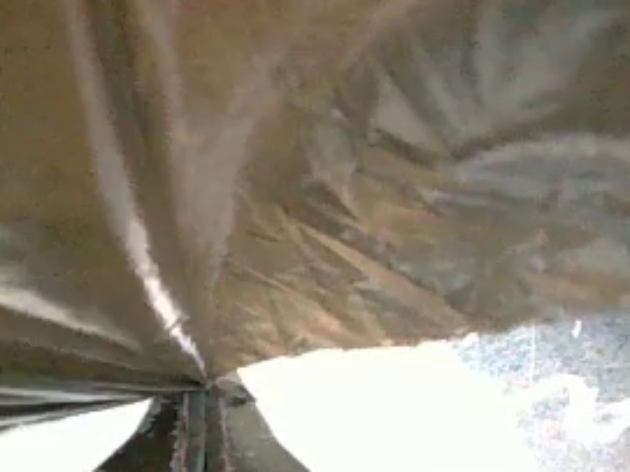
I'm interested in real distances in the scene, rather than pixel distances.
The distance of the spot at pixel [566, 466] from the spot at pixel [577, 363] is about 30 mm.
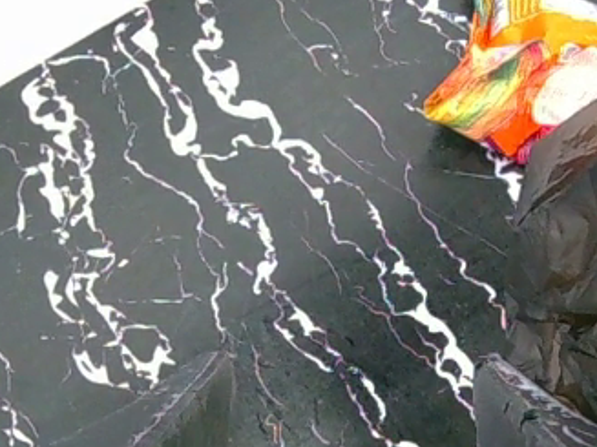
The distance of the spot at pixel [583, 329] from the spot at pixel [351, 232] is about 270 mm.
